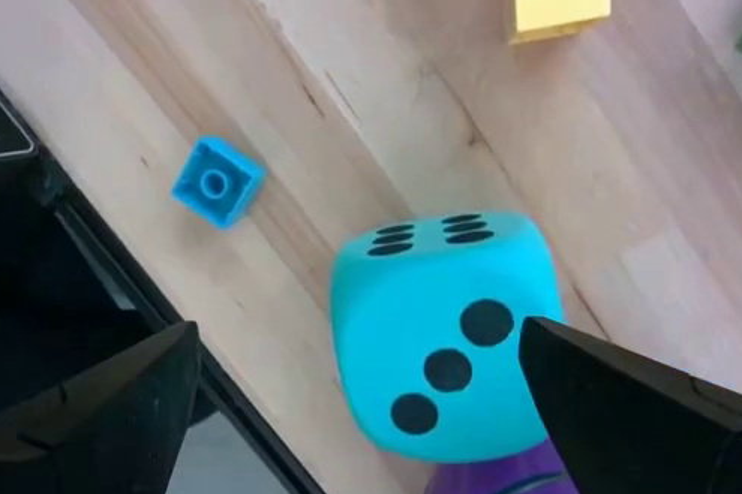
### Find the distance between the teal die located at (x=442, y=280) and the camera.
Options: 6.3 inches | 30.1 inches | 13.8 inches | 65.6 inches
6.3 inches

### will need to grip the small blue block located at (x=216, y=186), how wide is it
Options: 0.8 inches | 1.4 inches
1.4 inches

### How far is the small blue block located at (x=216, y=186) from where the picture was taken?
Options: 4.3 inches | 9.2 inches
9.2 inches

